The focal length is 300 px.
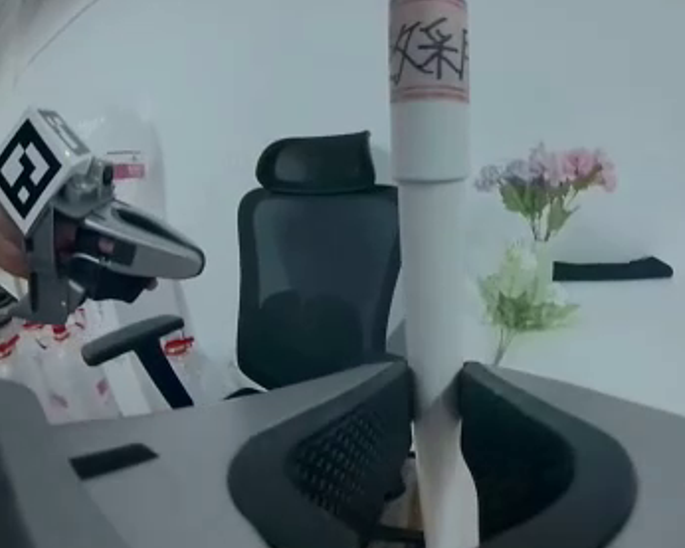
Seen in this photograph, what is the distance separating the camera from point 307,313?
803 millimetres

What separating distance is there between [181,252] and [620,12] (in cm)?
110.8

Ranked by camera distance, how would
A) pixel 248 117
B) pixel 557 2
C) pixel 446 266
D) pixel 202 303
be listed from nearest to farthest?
pixel 446 266 < pixel 557 2 < pixel 248 117 < pixel 202 303

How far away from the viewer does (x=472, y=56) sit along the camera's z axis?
23.95 inches

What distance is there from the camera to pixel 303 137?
2.726ft

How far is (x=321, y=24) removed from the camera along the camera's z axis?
0.743 meters

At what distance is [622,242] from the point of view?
0.583 m

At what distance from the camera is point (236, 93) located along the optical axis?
0.922 m

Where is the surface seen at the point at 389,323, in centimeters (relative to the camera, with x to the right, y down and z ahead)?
(10.8, 12.0, 72.3)

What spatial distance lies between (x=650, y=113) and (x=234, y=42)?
134.6 cm

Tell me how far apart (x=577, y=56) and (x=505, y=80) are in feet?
0.724

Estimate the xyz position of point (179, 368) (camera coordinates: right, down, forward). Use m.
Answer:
(-0.580, 0.336, 1.063)

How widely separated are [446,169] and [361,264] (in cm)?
67.7

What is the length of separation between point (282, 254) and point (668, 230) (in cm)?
111.5

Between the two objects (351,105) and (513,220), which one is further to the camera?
(351,105)

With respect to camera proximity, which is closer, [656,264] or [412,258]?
[412,258]

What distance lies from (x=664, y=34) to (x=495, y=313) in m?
0.955

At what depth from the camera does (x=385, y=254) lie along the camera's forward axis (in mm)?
721

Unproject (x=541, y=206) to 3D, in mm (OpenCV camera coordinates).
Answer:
(388, -127, 490)

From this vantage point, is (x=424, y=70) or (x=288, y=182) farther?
(x=288, y=182)

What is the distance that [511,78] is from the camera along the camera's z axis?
0.584 metres

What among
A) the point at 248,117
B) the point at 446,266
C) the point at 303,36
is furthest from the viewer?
the point at 248,117

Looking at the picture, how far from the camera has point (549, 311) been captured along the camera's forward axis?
0.391m
